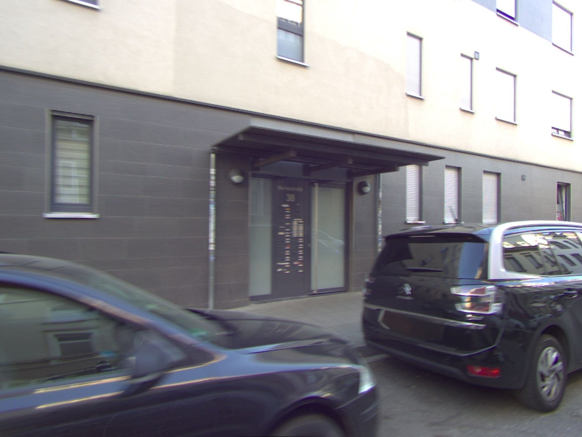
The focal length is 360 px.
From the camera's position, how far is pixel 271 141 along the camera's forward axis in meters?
5.11

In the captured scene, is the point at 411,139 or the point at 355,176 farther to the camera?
the point at 411,139

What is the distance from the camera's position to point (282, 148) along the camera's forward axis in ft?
20.2

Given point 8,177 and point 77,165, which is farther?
point 77,165

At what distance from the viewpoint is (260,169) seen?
21.0ft

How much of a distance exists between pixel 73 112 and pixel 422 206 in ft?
24.0

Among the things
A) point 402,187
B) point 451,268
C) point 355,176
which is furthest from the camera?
point 402,187

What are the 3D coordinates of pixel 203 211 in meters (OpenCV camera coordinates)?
(-1.43, -0.12, 5.83)

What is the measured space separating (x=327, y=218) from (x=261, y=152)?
6.72ft

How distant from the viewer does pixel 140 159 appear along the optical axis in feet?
17.3

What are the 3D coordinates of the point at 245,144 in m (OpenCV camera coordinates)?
(-0.75, -1.18, 5.92)

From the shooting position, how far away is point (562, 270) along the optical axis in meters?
3.69

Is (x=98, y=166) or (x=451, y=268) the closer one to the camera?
(x=451, y=268)

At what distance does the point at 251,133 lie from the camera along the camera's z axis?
15.9 ft

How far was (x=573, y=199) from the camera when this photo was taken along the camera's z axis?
42.5 ft

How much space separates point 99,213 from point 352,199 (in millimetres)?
4737

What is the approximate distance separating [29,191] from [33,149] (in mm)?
519

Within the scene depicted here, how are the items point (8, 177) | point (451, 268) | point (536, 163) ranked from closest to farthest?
point (451, 268) → point (8, 177) → point (536, 163)

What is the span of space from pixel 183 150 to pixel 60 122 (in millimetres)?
1736

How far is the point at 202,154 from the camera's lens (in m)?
5.80

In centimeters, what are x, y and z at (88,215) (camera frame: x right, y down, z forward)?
(-285, -4, 494)

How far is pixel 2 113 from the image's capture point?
4.44m

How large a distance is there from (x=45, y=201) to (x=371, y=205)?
5882mm
